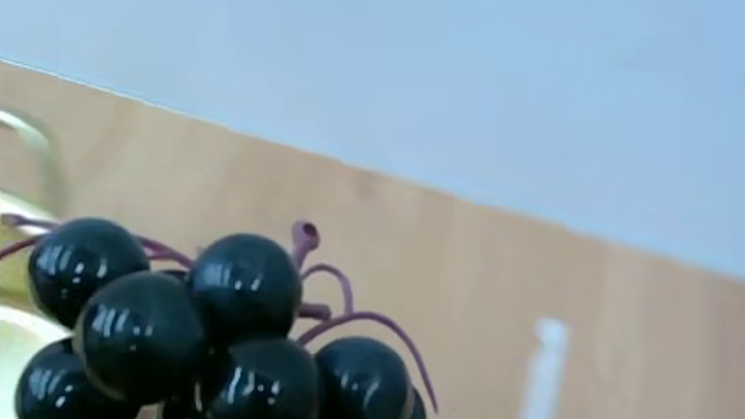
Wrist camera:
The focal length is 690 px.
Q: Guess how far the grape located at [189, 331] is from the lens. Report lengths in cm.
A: 11.1
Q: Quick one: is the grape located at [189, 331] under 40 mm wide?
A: yes
